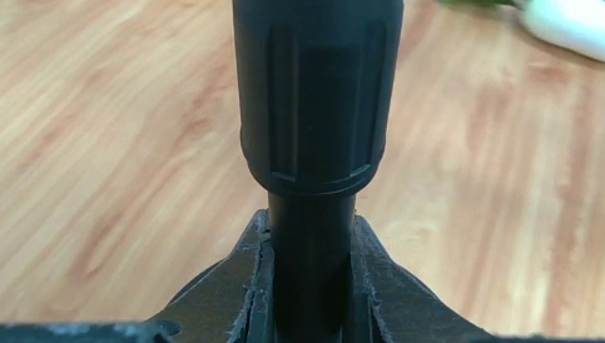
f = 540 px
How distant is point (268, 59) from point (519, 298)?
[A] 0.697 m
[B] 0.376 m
[B] 0.376 m
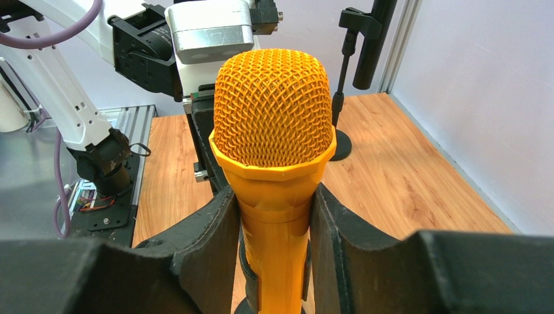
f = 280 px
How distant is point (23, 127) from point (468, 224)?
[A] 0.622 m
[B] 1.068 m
[B] 1.068 m
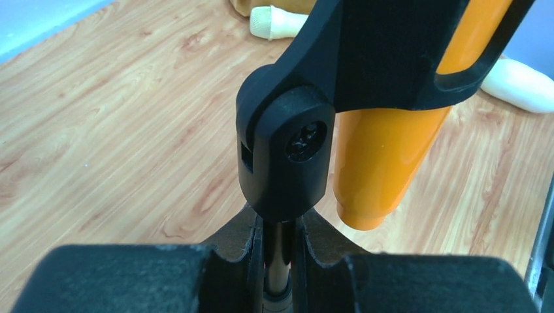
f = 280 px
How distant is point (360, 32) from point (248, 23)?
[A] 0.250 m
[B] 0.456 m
[B] 0.456 m
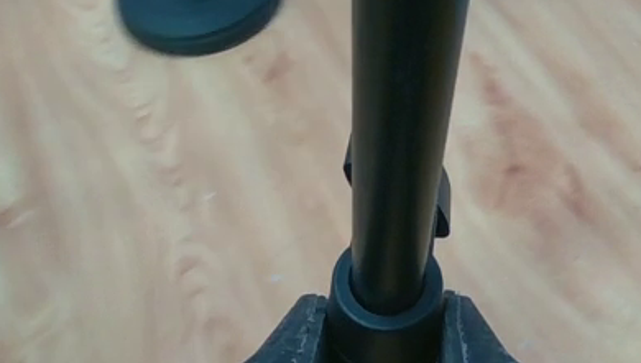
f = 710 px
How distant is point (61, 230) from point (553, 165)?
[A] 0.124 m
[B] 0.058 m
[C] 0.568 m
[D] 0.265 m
[D] 0.265 m
